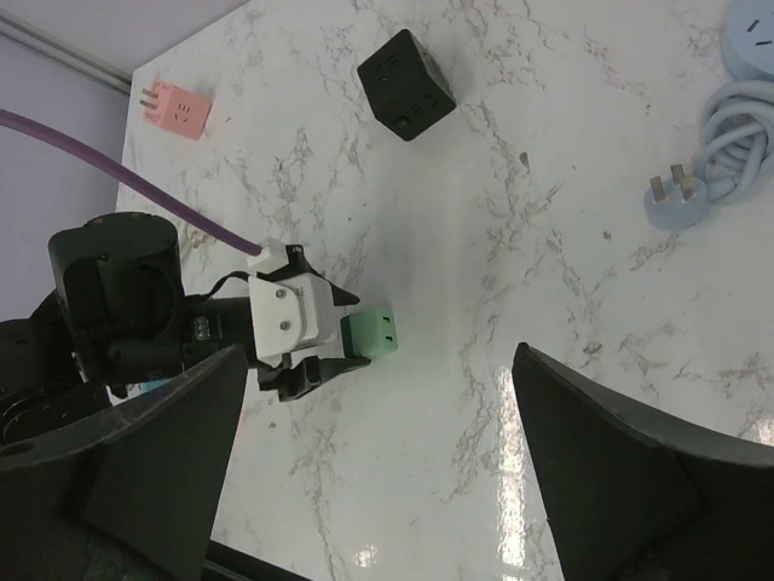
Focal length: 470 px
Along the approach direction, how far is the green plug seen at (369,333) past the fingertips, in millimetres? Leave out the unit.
166
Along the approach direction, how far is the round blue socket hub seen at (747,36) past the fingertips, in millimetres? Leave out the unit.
224
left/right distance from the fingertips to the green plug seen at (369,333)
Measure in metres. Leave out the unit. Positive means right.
-0.01
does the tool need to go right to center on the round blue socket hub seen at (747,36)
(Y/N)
Y
